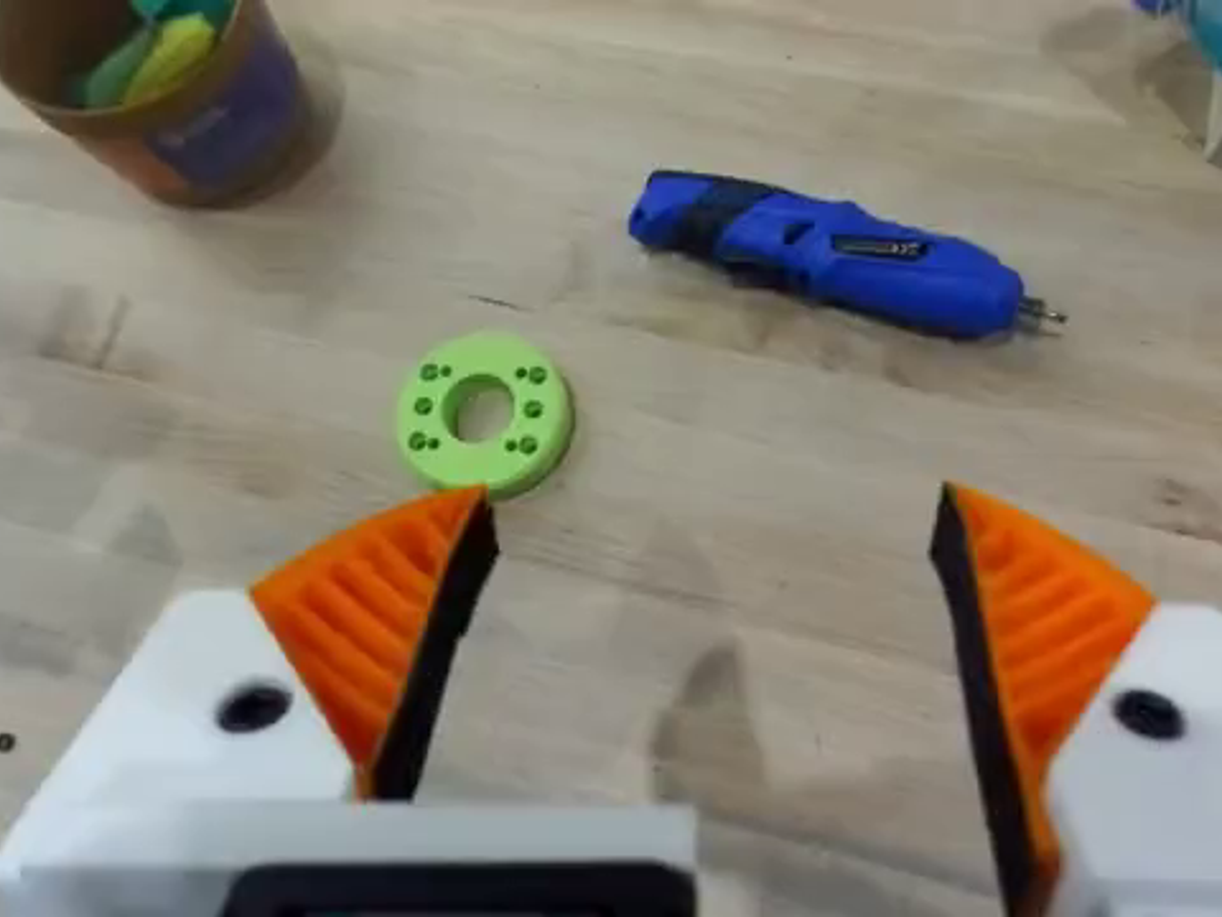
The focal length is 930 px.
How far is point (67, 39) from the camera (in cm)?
52.5
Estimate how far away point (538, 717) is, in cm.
44.9
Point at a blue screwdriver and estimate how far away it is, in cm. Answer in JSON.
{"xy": [800, 243], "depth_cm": 47.1}
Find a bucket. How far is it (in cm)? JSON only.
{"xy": [199, 143], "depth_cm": 49.8}
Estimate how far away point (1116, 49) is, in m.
0.54
